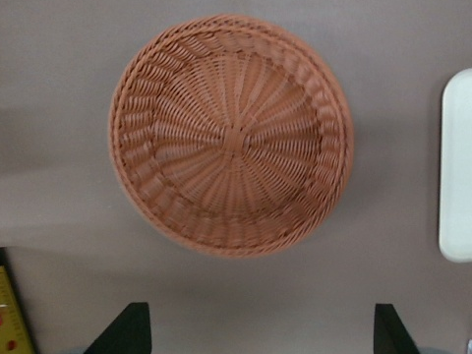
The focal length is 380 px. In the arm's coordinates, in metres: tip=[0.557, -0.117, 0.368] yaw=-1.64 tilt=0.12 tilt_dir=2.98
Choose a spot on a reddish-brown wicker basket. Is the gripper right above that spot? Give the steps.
Reddish-brown wicker basket: at (230, 123)
Spot straight below the gripper: (285, 151)
Gap right in the picture ≈ -0.070 m
Gap up in the picture ≈ 0.037 m
Picture right, in the arm's axes = (cos(yaw), sin(yaw)) = (cos(-1.64), sin(-1.64)) = (-0.069, -0.998)
Picture up, in the arm's axes = (-sin(yaw), cos(yaw)) = (0.998, -0.069)
Move = gap right · picture right + gap up · picture up = -0.070 · (-0.069, -0.998) + 0.037 · (0.998, -0.069) = (0.042, 0.067) m
New position = tip + move = (0.557, -0.117) + (0.042, 0.067) = (0.599, -0.050) m
Length of the move = √(0.042² + 0.067²) = 0.079 m
Lined up (within 0.02 m)? 0.079 ≥ 0.02, so no
